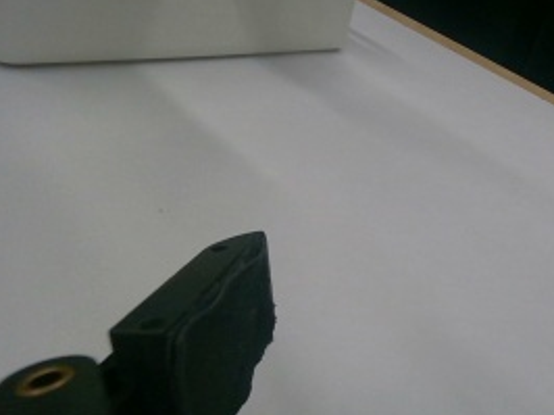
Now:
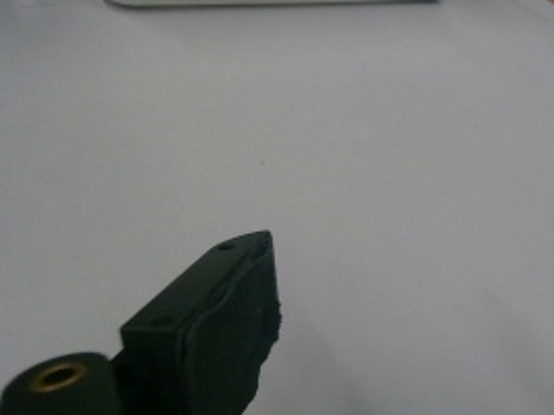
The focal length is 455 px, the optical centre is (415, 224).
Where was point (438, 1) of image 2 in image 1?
[338, 50]
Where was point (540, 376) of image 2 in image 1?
[438, 387]
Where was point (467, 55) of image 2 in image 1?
[368, 99]
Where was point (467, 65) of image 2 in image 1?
[368, 108]
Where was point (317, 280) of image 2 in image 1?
hidden
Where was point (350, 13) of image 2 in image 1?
[253, 65]
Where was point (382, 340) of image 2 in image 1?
[284, 372]
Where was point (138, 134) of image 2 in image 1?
[23, 193]
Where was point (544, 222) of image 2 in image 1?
[441, 247]
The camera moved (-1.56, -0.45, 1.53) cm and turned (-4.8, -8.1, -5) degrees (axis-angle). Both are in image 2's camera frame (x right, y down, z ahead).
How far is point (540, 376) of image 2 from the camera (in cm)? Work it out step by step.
In image 1: (438, 387)
Lens distortion: small
Corrected for the turn = (438, 387) rotated by (4.8, 8.1, 5) degrees = (489, 351)
Disparity in x = 489 − 540 = -51 px
Pixels from centre = 489 − 415 = 74 px
Depth = (focal length × move right − pixels from centre × move ahead) / disparity = (455 × (-1.56) − 74 × 1.53) / (-51) = (-709.8 − 113.22) / (-51) = -823.02 / (-51) = 16.1 cm
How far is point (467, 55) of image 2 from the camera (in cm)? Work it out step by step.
In image 1: (368, 99)
Lens distortion: small
Corrected for the turn = (368, 99) rotated by (4.8, 8.1, 5) degrees = (445, 56)
Disparity in x = 445 − 467 = -22 px
Pixels from centre = 445 − 415 = 30 px
Depth = (focal length × move right − pixels from centre × move ahead) / disparity = (455 × (-1.56) − 30 × 1.53) / (-22) = (-709.8 − 45.9) / (-22) = -755.7 / (-22) = 34.4 cm
